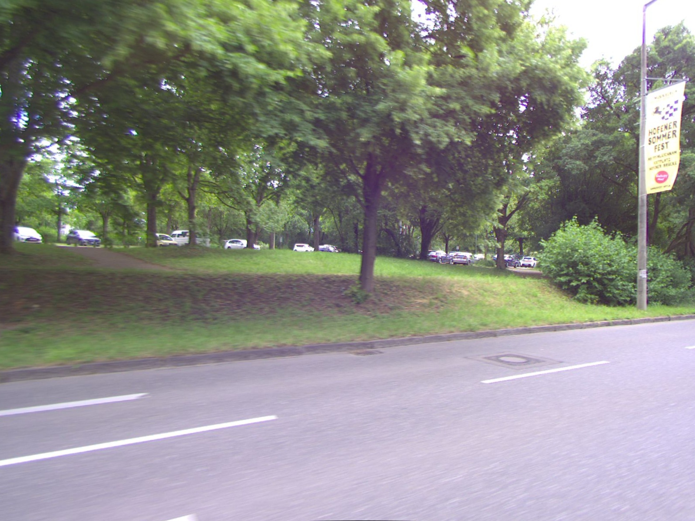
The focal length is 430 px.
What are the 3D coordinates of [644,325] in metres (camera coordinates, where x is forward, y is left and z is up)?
(11.86, -8.51, -1.78)

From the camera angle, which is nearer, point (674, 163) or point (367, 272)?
point (367, 272)

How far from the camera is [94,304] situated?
970 centimetres

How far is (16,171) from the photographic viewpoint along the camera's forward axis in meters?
16.0

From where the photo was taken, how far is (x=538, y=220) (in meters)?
30.0

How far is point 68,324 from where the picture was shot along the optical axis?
8.37 meters

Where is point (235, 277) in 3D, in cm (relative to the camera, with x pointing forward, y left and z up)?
(1266, 326, -48)

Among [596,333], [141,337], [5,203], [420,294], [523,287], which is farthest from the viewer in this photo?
[5,203]

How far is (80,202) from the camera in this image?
216ft

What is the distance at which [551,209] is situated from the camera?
28799 mm

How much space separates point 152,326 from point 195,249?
13.6 m

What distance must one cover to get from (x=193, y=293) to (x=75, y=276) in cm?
275

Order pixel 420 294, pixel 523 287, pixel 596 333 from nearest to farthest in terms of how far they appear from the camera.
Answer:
pixel 596 333 < pixel 420 294 < pixel 523 287

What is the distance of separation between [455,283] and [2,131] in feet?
43.0

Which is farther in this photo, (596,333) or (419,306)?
(419,306)

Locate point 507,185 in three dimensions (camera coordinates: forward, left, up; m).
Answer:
(12.39, -4.69, 2.13)

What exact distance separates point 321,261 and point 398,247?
11299mm

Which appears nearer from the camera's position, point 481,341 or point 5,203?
point 481,341

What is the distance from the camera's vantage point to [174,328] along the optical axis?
8396 mm

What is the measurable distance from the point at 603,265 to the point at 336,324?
42.3 ft

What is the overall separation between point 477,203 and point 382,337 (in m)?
6.85

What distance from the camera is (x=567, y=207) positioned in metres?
26.4

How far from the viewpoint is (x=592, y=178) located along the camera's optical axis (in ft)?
95.5
